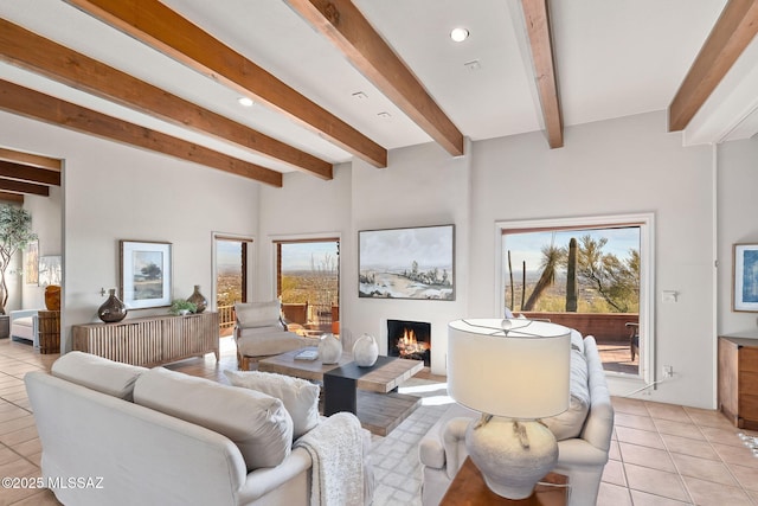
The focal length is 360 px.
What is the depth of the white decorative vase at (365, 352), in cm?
340.2
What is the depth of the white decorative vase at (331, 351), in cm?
351.4
